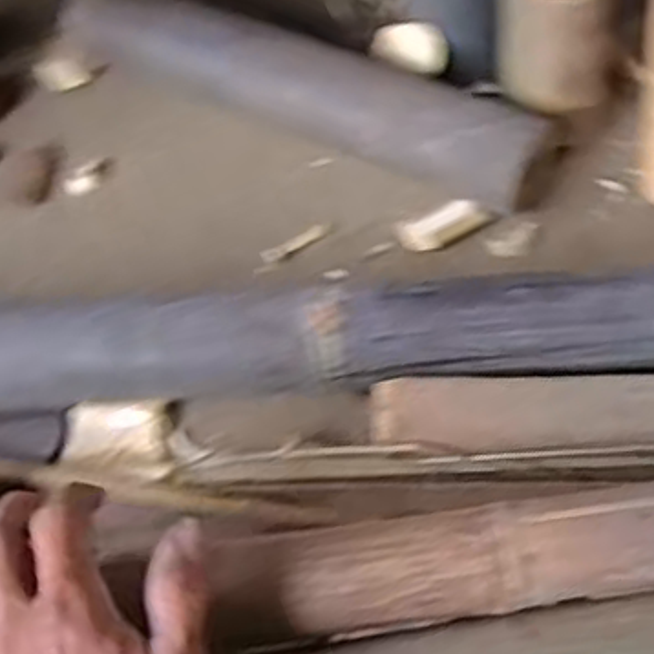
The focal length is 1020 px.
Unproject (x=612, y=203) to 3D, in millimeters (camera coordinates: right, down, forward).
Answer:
(203, -88, 700)

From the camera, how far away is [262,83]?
0.75 m

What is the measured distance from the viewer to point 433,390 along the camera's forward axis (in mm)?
605

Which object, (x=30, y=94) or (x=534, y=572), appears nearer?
(x=534, y=572)

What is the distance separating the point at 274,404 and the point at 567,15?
32.5cm

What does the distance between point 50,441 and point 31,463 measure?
0.02 metres

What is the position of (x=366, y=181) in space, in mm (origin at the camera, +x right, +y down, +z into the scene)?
(29, -103, 722)

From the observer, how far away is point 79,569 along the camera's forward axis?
46.5 cm

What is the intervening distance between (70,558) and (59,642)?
1.43 inches

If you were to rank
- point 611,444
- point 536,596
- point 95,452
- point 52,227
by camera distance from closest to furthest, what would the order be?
point 536,596 → point 611,444 → point 95,452 → point 52,227

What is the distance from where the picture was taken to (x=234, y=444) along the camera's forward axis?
25.25 inches

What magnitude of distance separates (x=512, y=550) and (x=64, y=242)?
40.3 centimetres

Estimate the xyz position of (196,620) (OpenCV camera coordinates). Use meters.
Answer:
(-0.055, 0.127, 0.458)

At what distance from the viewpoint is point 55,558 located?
1.526ft

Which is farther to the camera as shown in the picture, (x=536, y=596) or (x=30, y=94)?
(x=30, y=94)

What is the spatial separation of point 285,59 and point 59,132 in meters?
0.18

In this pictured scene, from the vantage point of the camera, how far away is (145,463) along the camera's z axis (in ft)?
2.12

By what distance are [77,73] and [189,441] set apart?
32.6 cm

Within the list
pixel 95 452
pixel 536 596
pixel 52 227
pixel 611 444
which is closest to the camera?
pixel 536 596

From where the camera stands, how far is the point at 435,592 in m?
0.49

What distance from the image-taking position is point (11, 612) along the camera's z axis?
18.33 inches

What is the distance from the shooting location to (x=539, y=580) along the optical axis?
0.49 meters
